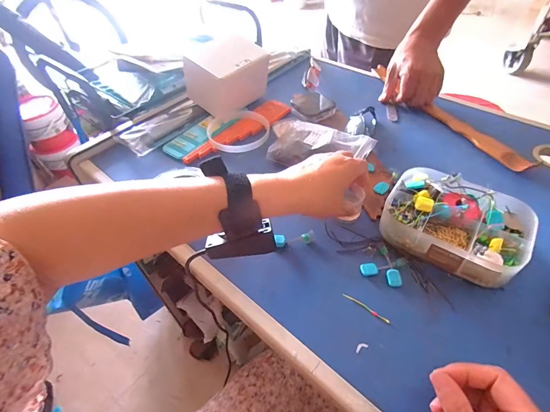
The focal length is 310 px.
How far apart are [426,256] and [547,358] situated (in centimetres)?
13.8

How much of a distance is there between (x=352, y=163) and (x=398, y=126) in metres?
0.287

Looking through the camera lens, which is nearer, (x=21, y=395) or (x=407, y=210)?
(x=21, y=395)

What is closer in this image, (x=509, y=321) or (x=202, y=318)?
(x=509, y=321)

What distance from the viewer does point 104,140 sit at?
0.554 metres

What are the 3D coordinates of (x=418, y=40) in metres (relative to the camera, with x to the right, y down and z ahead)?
(0.263, -0.303, 0.566)

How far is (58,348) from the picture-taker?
3.731 ft

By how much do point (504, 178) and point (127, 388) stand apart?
3.830 ft

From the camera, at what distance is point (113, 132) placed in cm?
57.3

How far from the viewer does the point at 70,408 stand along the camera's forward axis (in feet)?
3.159

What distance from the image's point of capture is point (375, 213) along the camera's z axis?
0.421 meters

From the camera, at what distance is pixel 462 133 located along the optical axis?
0.531 meters

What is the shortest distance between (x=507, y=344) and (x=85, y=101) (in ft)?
2.820

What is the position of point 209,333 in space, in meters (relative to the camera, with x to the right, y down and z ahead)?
(-0.187, 0.365, 0.881)

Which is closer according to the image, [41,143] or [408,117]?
[408,117]

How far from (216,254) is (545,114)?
8.759 ft

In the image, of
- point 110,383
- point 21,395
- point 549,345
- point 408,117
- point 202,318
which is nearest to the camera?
point 21,395

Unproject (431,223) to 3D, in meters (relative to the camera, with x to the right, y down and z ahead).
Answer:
(0.201, 0.022, 0.396)

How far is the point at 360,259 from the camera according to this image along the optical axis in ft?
1.233

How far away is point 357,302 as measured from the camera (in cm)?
33.8

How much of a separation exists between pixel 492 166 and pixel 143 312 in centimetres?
101.5

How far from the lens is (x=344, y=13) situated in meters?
0.824

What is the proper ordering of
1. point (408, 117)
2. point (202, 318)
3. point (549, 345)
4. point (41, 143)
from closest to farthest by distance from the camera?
point (549, 345) → point (408, 117) → point (202, 318) → point (41, 143)
